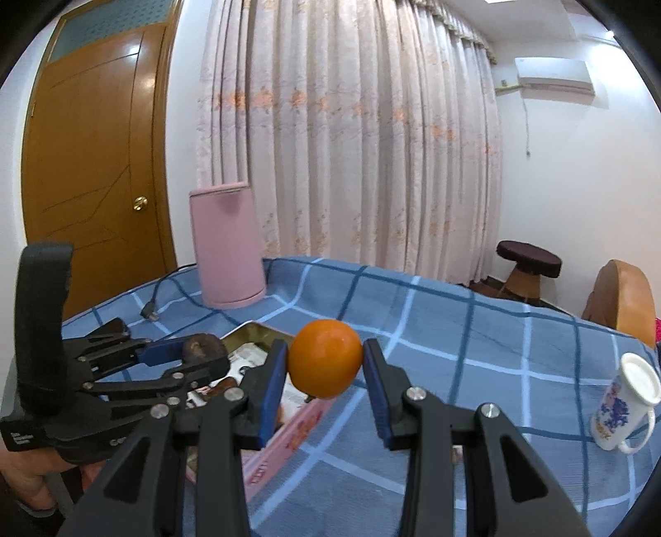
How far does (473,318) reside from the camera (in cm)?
33.9

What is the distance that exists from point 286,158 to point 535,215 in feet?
7.317

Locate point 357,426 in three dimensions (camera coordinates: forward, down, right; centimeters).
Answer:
(22.7, 14.6, 3.5)

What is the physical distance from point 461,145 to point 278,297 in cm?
192.3

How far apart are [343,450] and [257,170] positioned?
106.3 cm

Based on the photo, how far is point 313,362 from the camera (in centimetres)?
10.6

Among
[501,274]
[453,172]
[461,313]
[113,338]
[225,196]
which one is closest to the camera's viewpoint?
[113,338]

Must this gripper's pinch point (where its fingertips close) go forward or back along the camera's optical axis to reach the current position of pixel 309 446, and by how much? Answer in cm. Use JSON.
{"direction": "forward", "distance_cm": 7.6}

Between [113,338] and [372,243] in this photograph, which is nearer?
[113,338]

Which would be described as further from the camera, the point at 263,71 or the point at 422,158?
the point at 422,158

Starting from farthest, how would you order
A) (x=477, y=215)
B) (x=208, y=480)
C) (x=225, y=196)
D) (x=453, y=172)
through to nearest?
(x=477, y=215) → (x=453, y=172) → (x=225, y=196) → (x=208, y=480)

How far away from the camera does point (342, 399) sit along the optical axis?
26.3cm

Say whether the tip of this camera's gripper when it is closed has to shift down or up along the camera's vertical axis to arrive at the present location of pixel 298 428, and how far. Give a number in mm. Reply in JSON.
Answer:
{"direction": "down", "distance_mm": 91}

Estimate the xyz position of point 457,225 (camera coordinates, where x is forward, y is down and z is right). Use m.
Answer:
(1.785, -0.460, 1.079)

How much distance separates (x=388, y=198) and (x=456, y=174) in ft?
2.486

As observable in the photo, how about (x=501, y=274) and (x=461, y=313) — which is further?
(x=501, y=274)

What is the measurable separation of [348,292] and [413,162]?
4.118 feet

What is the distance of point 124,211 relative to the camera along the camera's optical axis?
81.6 centimetres

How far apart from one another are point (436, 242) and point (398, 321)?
151.3 cm

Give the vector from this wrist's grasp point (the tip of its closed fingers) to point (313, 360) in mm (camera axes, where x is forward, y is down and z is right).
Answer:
(-23, -3, -5)

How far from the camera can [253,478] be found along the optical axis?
148 millimetres

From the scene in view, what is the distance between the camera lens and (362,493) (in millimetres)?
156

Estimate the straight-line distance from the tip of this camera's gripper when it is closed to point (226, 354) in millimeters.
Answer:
89

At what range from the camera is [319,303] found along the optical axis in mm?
454

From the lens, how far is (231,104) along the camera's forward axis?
0.800m

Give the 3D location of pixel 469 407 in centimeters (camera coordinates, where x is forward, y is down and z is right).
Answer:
(23.0, 14.3, 16.9)

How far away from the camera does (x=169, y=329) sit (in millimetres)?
380
